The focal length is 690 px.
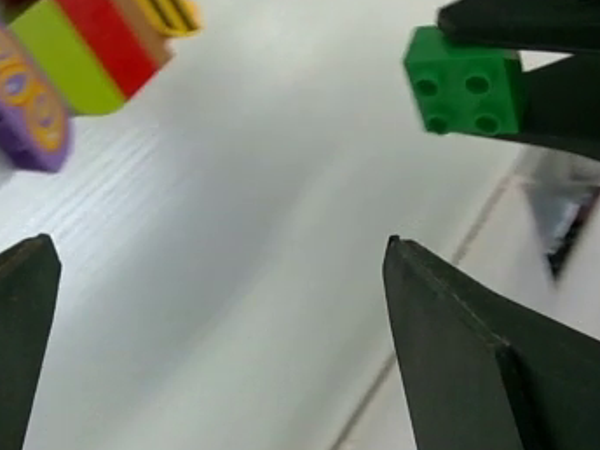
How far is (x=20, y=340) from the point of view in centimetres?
12.7

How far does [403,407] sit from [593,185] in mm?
271

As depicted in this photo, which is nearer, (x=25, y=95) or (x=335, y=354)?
(x=25, y=95)

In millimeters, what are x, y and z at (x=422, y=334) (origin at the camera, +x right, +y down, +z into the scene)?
(21, 19, 125)

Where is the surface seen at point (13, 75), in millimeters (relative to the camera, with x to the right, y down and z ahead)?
(-92, -48, 210)

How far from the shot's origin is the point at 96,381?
11.09 inches

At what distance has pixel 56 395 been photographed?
0.883ft

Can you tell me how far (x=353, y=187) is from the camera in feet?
1.296

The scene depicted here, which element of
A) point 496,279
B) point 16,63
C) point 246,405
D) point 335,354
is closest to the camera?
point 16,63

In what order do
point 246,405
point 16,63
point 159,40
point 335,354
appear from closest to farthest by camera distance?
point 16,63
point 159,40
point 246,405
point 335,354

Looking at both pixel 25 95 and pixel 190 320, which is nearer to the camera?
pixel 25 95

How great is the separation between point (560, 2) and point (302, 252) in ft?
0.655

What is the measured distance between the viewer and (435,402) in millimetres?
119

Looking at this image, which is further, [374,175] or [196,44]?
[374,175]

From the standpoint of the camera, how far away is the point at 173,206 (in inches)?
11.87

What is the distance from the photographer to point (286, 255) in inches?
14.14

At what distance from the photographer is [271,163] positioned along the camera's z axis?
13.54 inches

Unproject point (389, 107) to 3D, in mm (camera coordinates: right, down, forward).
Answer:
(54, -71, 414)

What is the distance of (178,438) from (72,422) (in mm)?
58

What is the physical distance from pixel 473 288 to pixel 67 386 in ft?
0.677

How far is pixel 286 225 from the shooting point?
35.7 centimetres

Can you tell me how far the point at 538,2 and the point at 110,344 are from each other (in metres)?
0.206

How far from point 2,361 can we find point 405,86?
34.5cm
